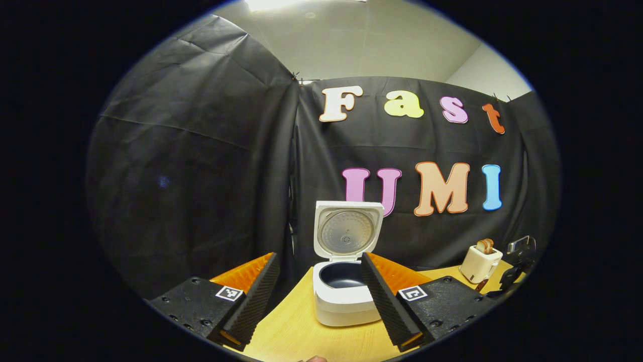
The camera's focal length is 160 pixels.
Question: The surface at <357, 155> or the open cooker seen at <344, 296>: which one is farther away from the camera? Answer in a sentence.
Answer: The surface at <357, 155> is further.

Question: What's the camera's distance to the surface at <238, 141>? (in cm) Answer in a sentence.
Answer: The camera is 54.0 centimetres from the surface at <238, 141>.

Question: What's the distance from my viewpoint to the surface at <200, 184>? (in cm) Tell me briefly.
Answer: Somewhere near 37.9 centimetres.

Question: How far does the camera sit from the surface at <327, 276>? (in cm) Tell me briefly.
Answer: 47.0 centimetres, roughly.

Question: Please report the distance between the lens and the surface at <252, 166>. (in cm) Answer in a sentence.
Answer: Its depth is about 65.1 centimetres.

